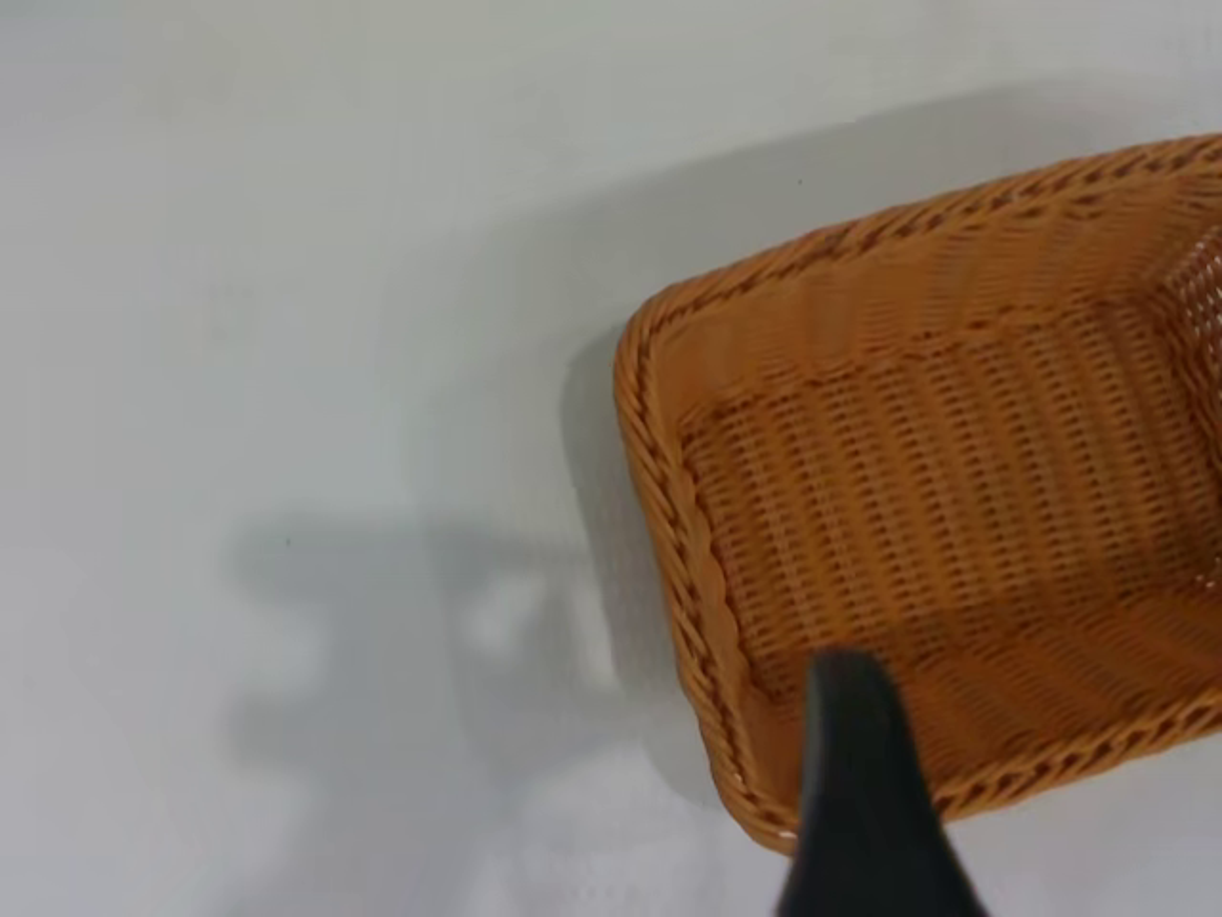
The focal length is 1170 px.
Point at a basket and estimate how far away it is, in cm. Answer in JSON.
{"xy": [659, 478], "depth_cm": 40.2}
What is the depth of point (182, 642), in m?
0.455
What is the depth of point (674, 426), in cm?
46.1
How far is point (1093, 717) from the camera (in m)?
0.420
